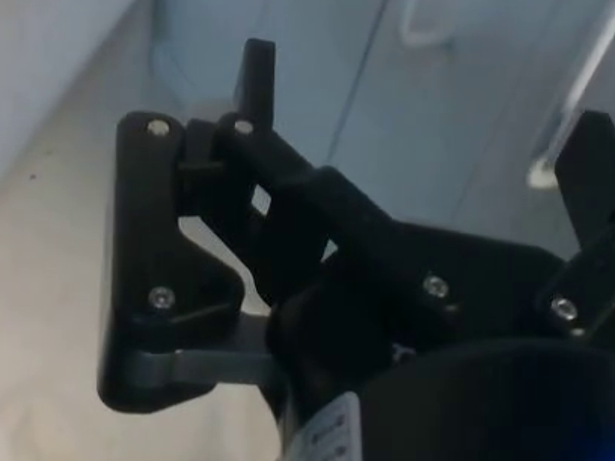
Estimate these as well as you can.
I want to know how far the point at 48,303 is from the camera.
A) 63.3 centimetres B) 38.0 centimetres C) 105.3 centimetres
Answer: A
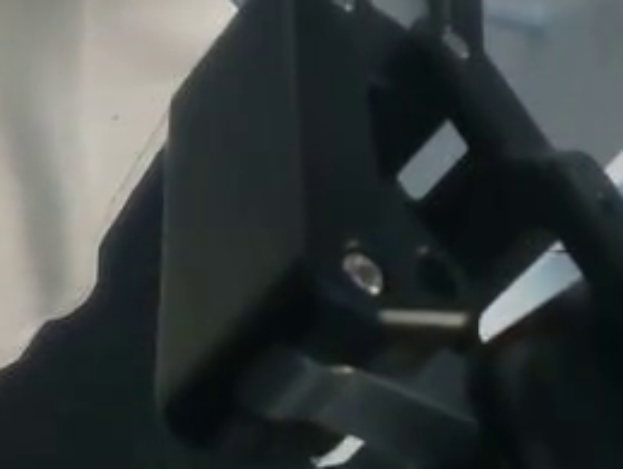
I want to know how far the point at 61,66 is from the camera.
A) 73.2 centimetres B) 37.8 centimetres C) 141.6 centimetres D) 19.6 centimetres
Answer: A
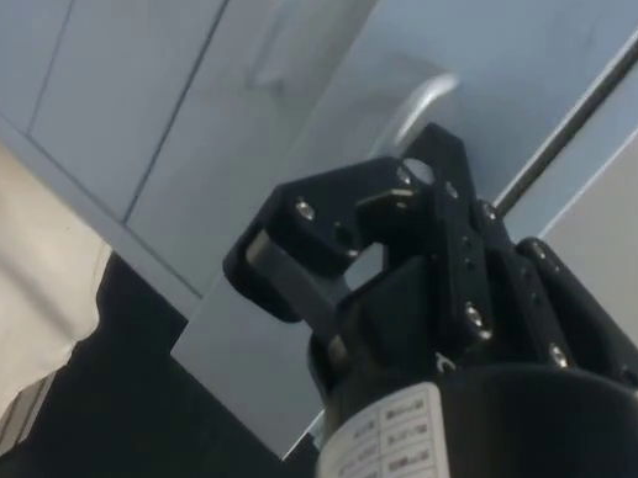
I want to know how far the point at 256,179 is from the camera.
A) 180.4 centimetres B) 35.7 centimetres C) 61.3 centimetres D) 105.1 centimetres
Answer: B
